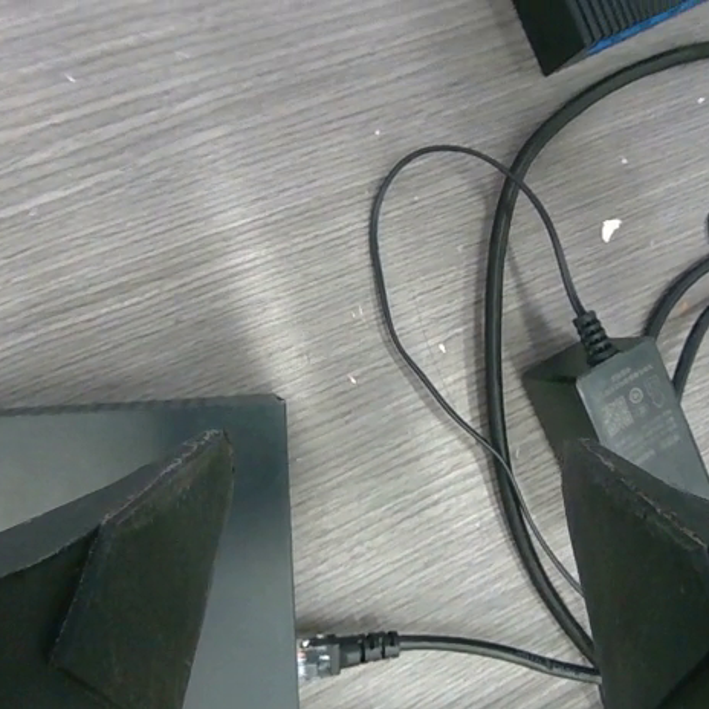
Tool tip moves 0.02 m along its heading. Still short of the black adapter at (610, 404) afterwards? Answer yes or no.
Answer: yes
In which direction and by how much should the end effector translate sideways to align with the black adapter at (610, 404)?
Answer: 0.067 m to the right
